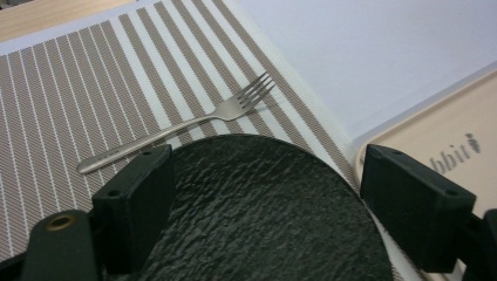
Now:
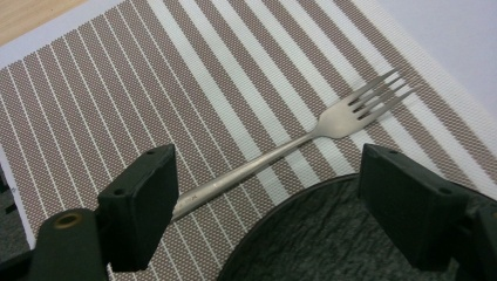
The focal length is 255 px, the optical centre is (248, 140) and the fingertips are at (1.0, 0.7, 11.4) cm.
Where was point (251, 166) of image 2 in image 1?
[163, 133]
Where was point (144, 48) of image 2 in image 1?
[102, 54]
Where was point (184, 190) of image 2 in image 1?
[112, 146]
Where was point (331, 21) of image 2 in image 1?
[227, 36]
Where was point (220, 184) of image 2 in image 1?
[139, 144]
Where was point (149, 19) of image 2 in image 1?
[110, 35]
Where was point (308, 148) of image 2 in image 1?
[206, 125]
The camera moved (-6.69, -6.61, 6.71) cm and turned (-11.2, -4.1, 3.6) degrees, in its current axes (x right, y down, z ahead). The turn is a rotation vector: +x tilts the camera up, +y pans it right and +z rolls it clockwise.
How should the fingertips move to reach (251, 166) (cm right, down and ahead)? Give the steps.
In image 1: (163, 133)
Lens distortion: small
With the camera's turn undone = (163, 133) rotated by (11.2, 4.1, -3.6) degrees = (179, 88)
Shift in y = 88 − 166 = -78 px
Pixels from centre = 88 − 140 = -52 px
Depth = (focal length × move down − pixels from centre × move ahead) ÷ shift = (255 × (-6.61) − (-52) × 6.71) ÷ (-78) = (-1685.55 − (-348.92)) ÷ (-78) = -1336.63 ÷ (-78) = 17.1 cm
Right of the camera = (x − centre x) × depth ÷ focal length = (251 − 248) × 17.1 ÷ 255 = 0.2 cm
Down from the camera = (y − centre y) × depth ÷ focal length = (166 − 140) × 17.1 ÷ 255 = 1.7 cm
Offset = (right, down, depth) − fingertips = (0.2, 1.7, 17.1) − (1.0, 0.7, 11.4) = (-0.8, 1.0, 5.7) cm
Would closing now pinch that exact spot? no
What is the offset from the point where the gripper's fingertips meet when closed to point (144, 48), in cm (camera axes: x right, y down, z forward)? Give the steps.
In image 1: (102, 54)
Lens distortion: small
With the camera's turn undone = (102, 54) rotated by (11.2, 4.1, -3.6) degrees = (107, 8)
Shift in y = 8 − 48 = -40 px
Pixels from centre = 8 − 140 = -132 px
Depth = (focal length × move down − pixels from centre × move ahead) ÷ shift = (255 × (-6.61) − (-132) × 6.71) ÷ (-40) = (-1685.55 − (-885.72)) ÷ (-40) = -799.83 ÷ (-40) = 20.0 cm
Right of the camera = (x − centre x) × depth ÷ focal length = (144 − 248) × 20.0 ÷ 255 = -8.2 cm
Down from the camera = (y − centre y) × depth ÷ focal length = (48 − 140) × 20.0 ÷ 255 = -7.2 cm
Offset = (right, down, depth) − fingertips = (-8.2, -7.2, 20.0) − (1.0, 0.7, 11.4) = (-9.2, -7.9, 8.6) cm
Would closing now pinch that exact spot? no
